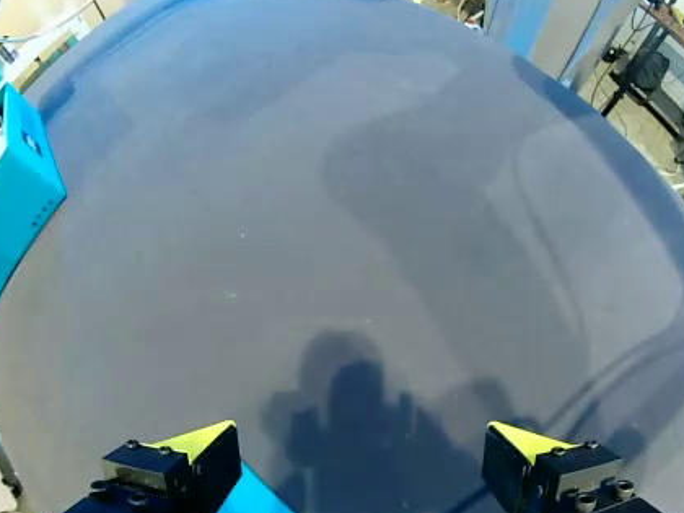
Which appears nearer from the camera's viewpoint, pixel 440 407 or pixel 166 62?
pixel 440 407

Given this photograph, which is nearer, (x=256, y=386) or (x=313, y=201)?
(x=256, y=386)

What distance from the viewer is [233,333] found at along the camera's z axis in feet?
0.98

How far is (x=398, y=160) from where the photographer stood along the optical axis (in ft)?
1.17

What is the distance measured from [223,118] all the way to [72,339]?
32.6 centimetres

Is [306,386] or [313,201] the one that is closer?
[306,386]

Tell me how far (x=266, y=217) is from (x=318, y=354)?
0.14 metres

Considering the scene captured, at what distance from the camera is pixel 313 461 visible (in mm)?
252

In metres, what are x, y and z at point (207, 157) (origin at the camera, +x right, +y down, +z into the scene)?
(-0.158, -0.120, 0.375)

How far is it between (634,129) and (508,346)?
2081mm

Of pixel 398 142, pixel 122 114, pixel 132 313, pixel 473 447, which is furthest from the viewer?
pixel 122 114

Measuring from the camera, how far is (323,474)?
24.8 cm

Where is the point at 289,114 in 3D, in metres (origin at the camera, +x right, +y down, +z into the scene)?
(-0.065, -0.172, 0.390)

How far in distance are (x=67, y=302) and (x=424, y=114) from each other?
1.597ft

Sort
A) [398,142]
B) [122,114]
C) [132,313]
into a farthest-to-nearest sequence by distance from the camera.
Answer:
[122,114], [398,142], [132,313]

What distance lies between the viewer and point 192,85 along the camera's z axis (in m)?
0.43

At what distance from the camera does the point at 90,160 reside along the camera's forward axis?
0.40 metres

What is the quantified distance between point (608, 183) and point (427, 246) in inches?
10.86

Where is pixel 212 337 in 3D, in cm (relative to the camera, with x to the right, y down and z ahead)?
(-12.1, 7.2, 29.7)

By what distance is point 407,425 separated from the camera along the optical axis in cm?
25.9

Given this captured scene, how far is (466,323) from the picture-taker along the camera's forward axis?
11.37 inches

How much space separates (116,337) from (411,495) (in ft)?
1.08

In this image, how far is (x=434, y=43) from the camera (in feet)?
1.44
